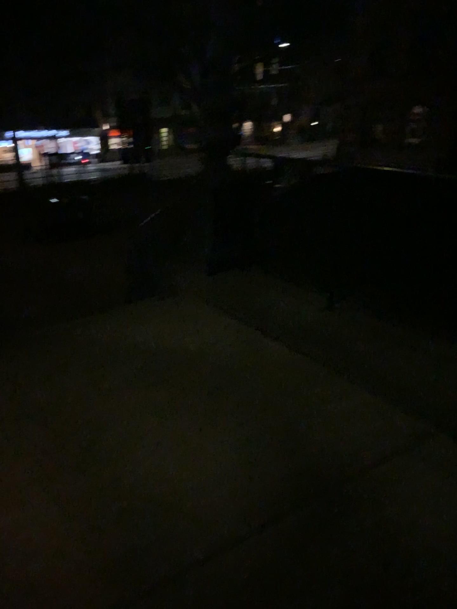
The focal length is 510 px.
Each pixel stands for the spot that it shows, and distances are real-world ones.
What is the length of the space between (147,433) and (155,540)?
2.26 ft

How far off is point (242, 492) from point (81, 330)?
211 centimetres

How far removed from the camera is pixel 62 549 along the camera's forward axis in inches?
73.5

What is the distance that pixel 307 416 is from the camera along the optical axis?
2.67 m

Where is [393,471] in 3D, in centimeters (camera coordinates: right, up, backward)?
(73, -77, -226)

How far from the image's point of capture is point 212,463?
2.31 meters

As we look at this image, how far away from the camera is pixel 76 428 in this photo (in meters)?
2.58

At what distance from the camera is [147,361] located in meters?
3.29

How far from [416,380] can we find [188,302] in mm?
2063

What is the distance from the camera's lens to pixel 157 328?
12.5ft

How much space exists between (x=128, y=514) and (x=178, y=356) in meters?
1.41

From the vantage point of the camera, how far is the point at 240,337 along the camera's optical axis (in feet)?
11.8

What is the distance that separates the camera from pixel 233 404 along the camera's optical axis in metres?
2.79

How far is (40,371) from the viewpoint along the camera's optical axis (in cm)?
317

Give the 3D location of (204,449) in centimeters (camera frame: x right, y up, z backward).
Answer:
(-11, -72, -241)

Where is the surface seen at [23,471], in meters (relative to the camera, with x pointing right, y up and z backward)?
(-0.91, -0.78, -2.27)
